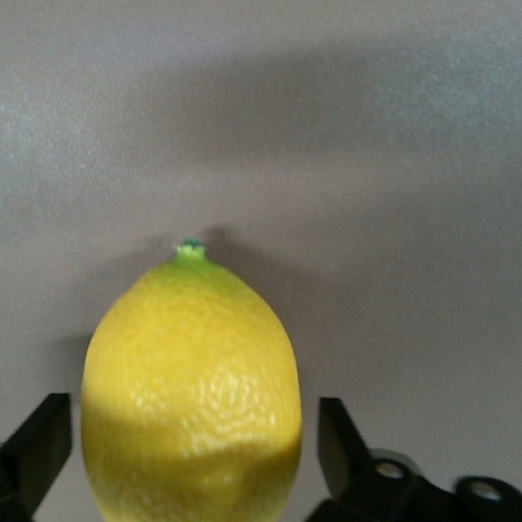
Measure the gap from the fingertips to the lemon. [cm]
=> 6.4 cm.
